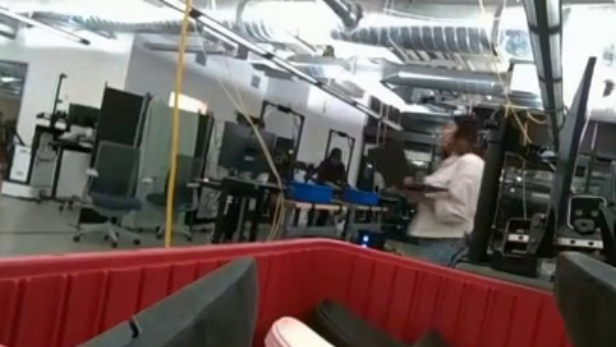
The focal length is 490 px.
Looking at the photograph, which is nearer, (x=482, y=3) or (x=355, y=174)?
(x=482, y=3)

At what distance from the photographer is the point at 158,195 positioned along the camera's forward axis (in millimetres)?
6098

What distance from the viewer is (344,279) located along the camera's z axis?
2.257ft

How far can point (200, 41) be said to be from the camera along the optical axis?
630.3 cm

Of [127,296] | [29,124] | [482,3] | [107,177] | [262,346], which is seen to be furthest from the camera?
[29,124]

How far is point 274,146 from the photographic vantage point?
5.261m

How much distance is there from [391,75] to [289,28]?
4.447 feet

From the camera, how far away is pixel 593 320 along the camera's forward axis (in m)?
0.086

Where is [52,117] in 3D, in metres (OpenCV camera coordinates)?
(-3.024, -0.660, 6.215)

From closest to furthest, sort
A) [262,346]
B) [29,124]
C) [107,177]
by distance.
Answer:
[262,346]
[107,177]
[29,124]

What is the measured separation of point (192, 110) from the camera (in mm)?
6313

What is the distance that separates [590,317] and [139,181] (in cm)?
588.3

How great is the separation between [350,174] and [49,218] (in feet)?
11.028

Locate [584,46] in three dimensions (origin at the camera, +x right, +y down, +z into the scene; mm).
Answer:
(2445, -1127, 4122)

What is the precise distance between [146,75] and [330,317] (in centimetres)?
612.8

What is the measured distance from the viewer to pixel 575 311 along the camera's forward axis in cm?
9.3

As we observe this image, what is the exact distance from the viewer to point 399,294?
0.651 m

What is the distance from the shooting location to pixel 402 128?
239.71 inches

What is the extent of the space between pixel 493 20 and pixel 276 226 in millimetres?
2930

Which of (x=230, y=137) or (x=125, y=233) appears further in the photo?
(x=125, y=233)

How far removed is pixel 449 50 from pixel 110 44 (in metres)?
4.042

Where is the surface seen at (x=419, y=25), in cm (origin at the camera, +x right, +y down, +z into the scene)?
(109.7, -145.7, 477.5)

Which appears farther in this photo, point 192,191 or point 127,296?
point 192,191
